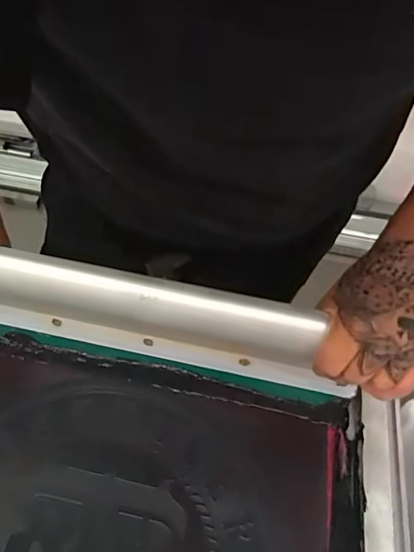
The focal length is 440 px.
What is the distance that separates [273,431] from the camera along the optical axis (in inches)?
16.80

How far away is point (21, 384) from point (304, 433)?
0.960ft

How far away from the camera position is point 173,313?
1.328ft

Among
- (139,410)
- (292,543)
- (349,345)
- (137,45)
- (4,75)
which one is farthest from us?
(139,410)

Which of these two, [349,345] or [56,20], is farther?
[349,345]

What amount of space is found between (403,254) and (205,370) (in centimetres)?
21.3

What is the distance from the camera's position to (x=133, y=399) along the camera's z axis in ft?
1.41

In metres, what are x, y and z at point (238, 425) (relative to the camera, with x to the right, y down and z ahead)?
(0.031, 0.150, 0.428)

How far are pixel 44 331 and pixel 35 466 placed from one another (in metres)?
0.13

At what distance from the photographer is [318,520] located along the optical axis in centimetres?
38.3

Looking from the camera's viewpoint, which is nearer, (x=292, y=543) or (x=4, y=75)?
(x=4, y=75)

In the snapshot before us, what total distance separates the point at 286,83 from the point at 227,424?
0.31 metres

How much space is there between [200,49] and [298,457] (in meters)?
0.35

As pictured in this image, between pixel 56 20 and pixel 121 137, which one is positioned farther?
pixel 121 137

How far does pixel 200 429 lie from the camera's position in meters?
0.42

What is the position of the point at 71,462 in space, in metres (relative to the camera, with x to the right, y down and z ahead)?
(-0.130, 0.178, 0.398)

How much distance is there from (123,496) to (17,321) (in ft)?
0.65

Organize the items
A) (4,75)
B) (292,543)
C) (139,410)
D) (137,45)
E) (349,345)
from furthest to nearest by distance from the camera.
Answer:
(139,410)
(292,543)
(349,345)
(137,45)
(4,75)

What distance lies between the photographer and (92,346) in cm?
44.2

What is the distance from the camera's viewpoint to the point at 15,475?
15.13 inches

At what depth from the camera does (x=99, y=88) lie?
254 mm

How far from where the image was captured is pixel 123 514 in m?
0.37

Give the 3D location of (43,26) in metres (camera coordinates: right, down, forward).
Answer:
(-0.085, -0.127, 0.229)
